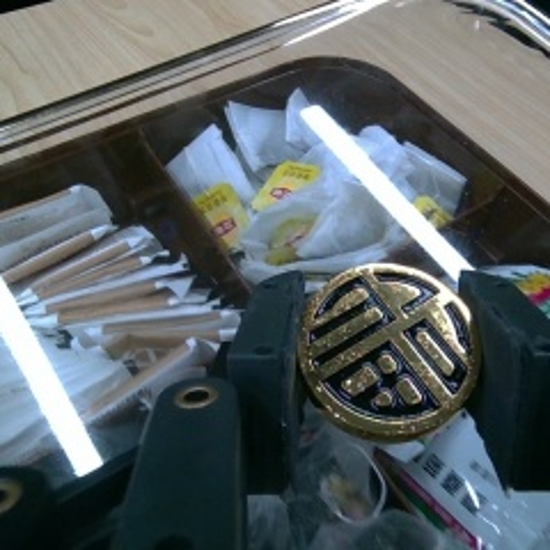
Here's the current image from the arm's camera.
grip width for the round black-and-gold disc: 3.3 cm
